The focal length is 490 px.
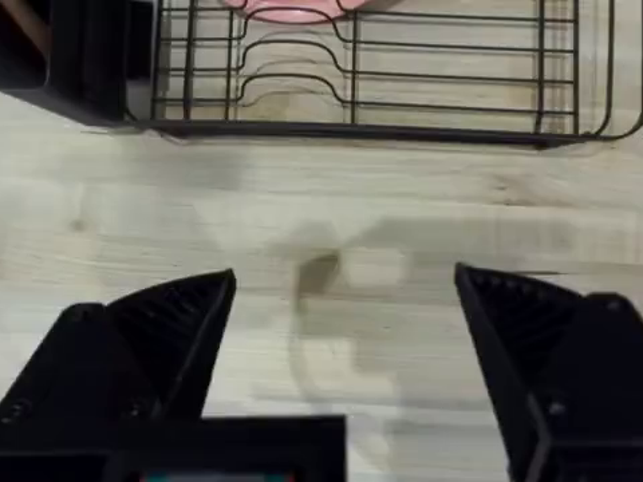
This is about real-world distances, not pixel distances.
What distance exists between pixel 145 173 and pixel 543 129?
359mm

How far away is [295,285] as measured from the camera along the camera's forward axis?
435mm

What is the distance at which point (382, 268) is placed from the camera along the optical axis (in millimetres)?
432

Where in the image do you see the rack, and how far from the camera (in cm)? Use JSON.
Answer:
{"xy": [371, 93], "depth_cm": 44.0}

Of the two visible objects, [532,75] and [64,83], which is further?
[532,75]

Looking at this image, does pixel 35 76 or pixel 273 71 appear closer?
pixel 35 76

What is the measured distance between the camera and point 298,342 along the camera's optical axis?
0.432 meters

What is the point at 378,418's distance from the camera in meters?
0.427

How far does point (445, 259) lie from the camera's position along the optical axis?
430 mm

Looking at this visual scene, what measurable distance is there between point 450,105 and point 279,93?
155 mm

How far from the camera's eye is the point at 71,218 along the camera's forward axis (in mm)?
445

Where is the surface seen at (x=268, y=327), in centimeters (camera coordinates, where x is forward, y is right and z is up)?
(43.4, -4.6, -7.6)

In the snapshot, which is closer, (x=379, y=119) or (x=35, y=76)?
(x=35, y=76)

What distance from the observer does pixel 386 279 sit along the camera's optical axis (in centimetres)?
43.2

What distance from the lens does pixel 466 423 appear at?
42.3 cm

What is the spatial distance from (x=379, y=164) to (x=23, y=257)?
1.077 ft

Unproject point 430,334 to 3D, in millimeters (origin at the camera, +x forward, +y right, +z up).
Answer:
(428, 96, -82)

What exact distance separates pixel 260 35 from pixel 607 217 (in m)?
0.352
